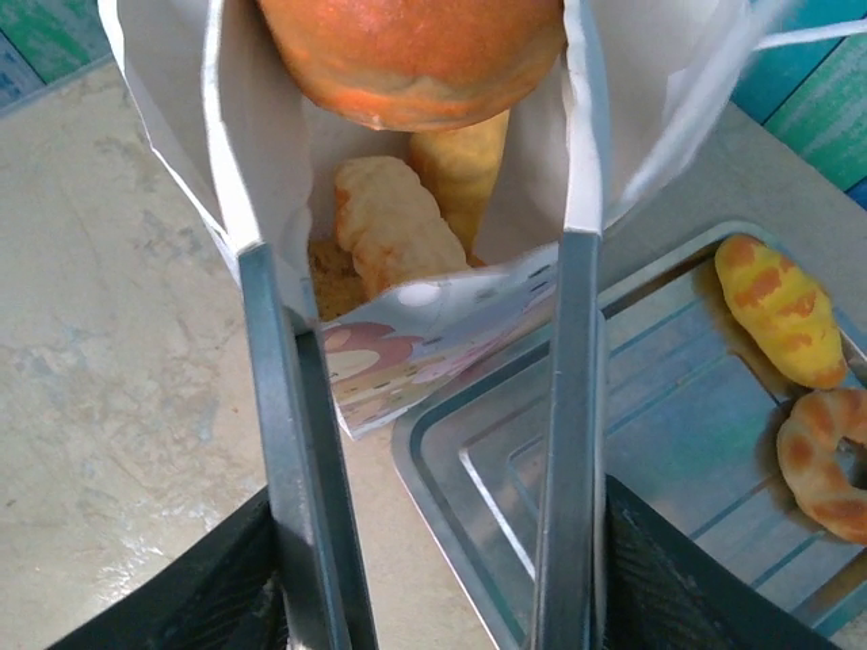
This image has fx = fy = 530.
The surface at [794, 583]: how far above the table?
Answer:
0.000 m
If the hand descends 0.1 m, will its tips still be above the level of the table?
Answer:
yep
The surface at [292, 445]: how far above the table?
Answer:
0.288 m
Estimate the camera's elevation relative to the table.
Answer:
0.372 m
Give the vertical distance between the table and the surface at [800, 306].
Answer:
0.039 m
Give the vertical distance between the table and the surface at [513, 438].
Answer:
0.000 m
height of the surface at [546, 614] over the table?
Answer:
0.291 m
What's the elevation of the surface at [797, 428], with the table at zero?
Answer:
0.020 m
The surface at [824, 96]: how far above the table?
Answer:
0.039 m
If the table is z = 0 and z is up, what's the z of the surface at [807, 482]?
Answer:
0.022 m
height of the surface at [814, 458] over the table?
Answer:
0.026 m
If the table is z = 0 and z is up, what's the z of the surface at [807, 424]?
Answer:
0.022 m
